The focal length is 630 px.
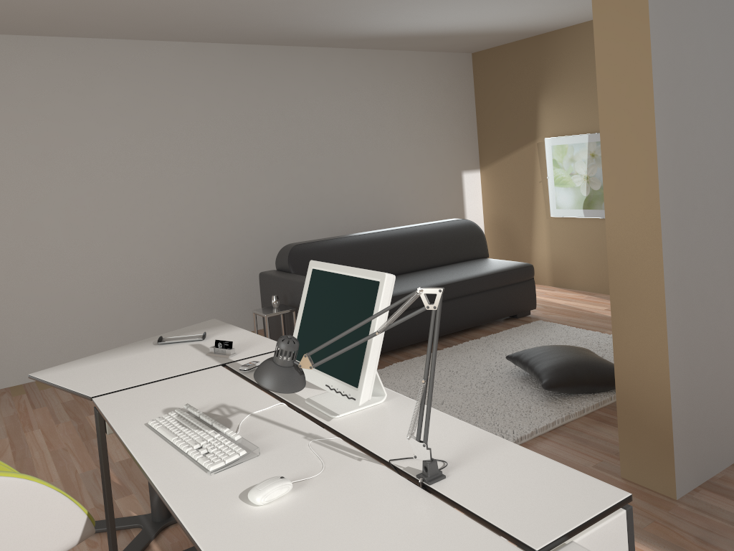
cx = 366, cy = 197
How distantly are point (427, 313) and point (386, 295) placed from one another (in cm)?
313

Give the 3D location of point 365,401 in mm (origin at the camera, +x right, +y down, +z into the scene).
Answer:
(-5, 576, 1784)

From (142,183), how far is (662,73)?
4.14m

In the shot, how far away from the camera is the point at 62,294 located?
4.93 metres

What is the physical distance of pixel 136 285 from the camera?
524 centimetres

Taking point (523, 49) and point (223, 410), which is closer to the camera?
point (223, 410)

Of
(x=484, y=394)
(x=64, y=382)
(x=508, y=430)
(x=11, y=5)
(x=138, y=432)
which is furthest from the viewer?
(x=11, y=5)

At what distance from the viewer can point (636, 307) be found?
2.61 metres

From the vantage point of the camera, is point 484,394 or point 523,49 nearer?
point 484,394

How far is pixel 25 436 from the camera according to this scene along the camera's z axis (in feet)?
12.3

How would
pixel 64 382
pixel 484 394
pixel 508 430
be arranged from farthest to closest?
pixel 484 394
pixel 508 430
pixel 64 382

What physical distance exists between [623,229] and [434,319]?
4.88 feet

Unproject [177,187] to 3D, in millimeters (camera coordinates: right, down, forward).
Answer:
(-1631, -84, 5428)

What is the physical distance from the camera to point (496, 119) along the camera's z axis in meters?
7.10

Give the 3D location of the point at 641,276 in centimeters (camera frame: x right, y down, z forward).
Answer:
(112, 32, 257)

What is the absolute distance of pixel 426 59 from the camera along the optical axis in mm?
6944

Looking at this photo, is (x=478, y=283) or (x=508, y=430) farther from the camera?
(x=478, y=283)

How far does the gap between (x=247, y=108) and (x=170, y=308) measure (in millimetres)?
1898

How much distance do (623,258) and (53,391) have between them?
4.00 meters

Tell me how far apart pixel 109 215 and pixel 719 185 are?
434cm

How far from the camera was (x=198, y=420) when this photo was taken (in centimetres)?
191

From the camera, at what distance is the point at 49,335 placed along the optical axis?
4877 mm

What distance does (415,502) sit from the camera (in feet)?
4.56
